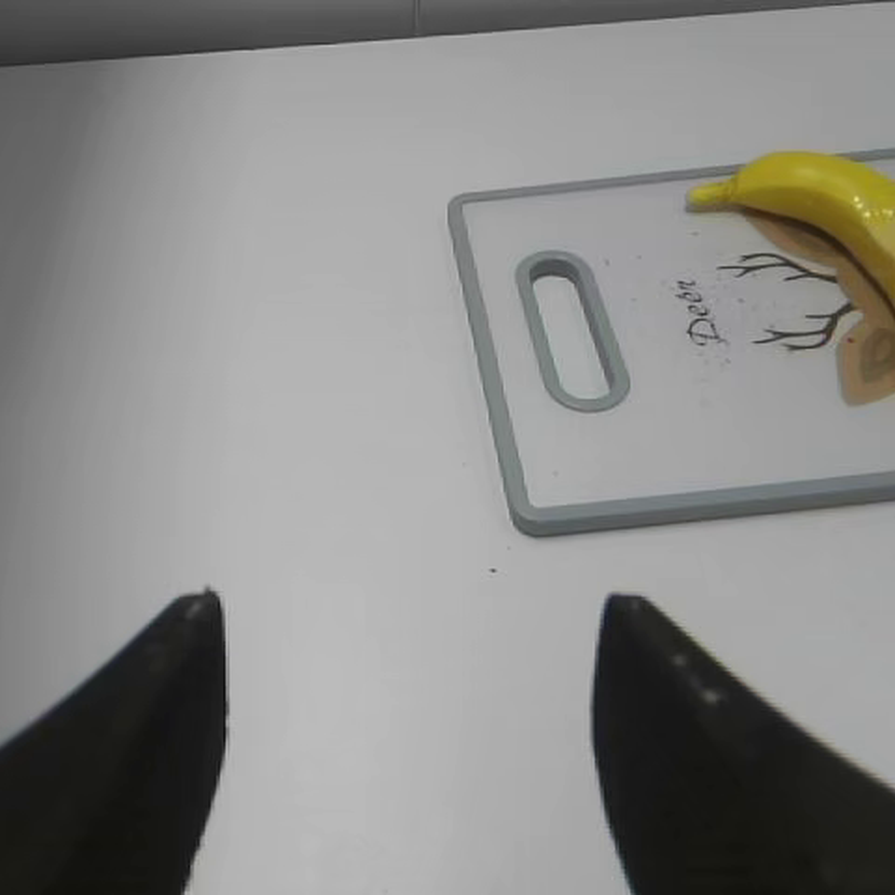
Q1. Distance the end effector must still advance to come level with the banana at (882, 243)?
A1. around 34.4 centimetres

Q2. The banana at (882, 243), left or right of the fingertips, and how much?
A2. right by 23.1 centimetres

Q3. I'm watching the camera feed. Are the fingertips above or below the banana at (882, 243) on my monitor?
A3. below

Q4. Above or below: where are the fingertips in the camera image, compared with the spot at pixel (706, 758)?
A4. above

